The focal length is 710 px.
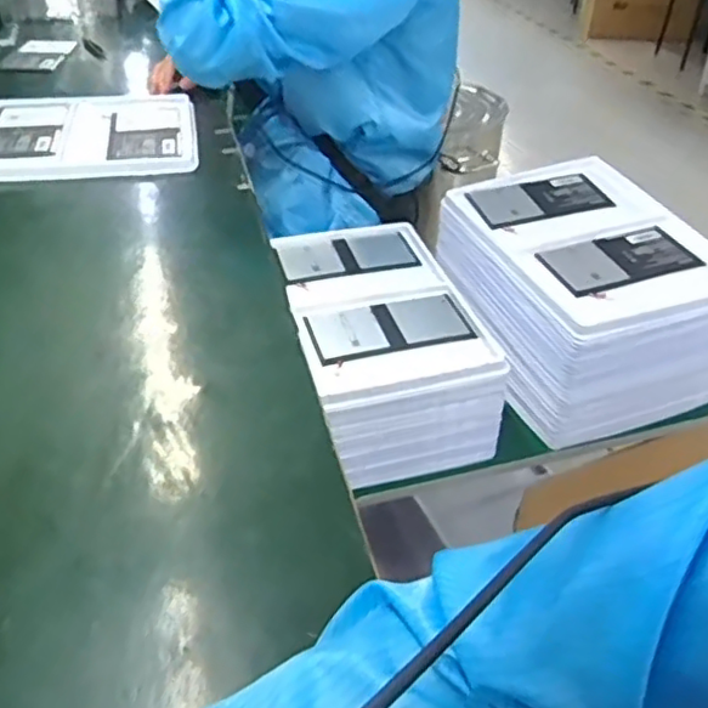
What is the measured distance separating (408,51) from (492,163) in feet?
2.208

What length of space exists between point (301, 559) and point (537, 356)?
18.03 inches

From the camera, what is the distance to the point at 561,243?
2.758 feet

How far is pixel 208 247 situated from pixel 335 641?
0.487m

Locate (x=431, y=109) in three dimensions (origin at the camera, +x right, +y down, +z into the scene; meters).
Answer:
(0.114, -0.358, 1.038)

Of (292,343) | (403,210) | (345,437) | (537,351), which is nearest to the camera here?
(292,343)

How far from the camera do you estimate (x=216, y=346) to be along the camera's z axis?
0.612 m

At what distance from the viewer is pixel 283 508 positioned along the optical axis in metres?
0.463

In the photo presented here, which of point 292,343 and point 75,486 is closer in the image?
point 75,486

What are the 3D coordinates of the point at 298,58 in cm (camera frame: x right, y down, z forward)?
(-6.7, -35.8, 86.3)

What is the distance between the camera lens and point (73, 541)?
439 mm

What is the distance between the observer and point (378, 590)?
34.7 centimetres

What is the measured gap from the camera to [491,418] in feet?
2.514

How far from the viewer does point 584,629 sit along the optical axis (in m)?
0.259

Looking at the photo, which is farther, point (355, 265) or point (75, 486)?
point (355, 265)

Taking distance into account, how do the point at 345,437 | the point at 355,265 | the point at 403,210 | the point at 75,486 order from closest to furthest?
the point at 75,486 < the point at 345,437 < the point at 355,265 < the point at 403,210

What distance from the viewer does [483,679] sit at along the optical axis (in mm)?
280

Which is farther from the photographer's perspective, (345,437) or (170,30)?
(170,30)

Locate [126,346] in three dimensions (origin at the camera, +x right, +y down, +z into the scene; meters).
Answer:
(-0.188, -0.006, 0.590)

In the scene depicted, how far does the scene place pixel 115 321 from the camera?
2.025ft

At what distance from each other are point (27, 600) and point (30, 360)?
0.742 feet

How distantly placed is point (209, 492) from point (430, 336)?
1.170ft

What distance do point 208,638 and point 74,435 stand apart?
19.7cm
